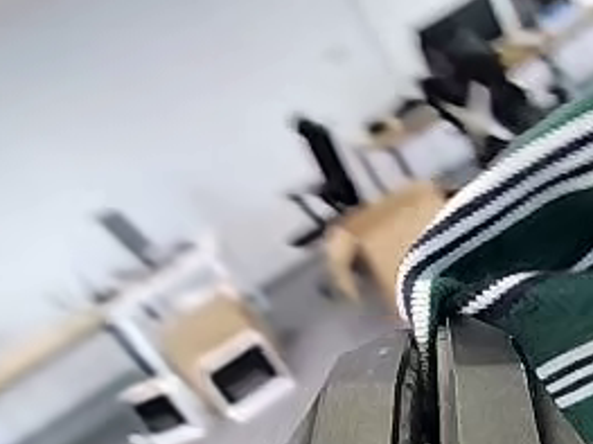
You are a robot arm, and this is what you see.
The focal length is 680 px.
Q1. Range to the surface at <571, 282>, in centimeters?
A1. ~9.8 cm

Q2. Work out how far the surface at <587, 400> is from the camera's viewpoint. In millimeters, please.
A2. ~104 mm

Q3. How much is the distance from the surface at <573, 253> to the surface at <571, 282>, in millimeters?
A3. ~4 mm

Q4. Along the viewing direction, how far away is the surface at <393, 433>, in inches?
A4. ~2.7 in

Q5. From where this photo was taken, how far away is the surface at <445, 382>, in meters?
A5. ~0.076 m

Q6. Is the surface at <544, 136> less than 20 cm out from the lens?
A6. Yes

